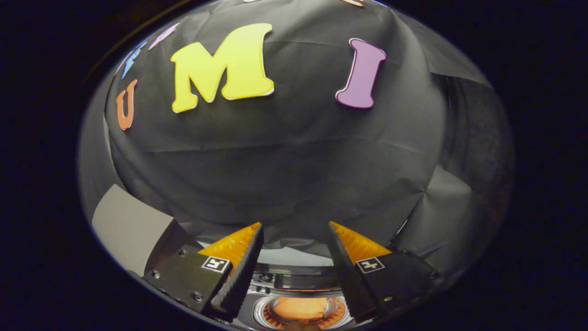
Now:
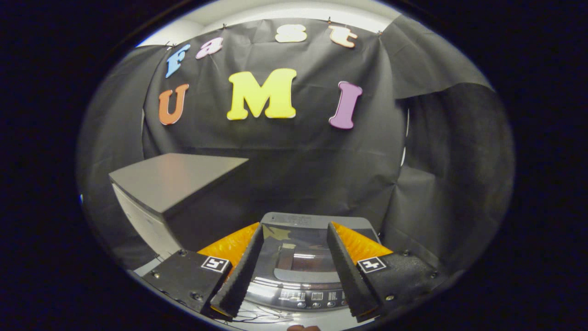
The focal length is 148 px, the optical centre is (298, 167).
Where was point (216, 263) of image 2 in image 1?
on the gripper
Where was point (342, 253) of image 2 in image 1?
on the gripper
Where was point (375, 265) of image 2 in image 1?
on the gripper
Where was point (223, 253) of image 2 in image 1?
on the gripper
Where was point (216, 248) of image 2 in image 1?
on the gripper
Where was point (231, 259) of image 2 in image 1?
on the gripper
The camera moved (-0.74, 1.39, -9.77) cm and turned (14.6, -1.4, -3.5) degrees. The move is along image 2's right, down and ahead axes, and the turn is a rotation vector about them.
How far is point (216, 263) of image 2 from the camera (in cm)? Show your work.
Match in image 1: it moves with the camera, so can't triangulate
Estimated depth ≈ 5.8 cm
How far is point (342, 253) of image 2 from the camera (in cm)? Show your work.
Match in image 1: it moves with the camera, so can't triangulate
Estimated depth ≈ 8.8 cm
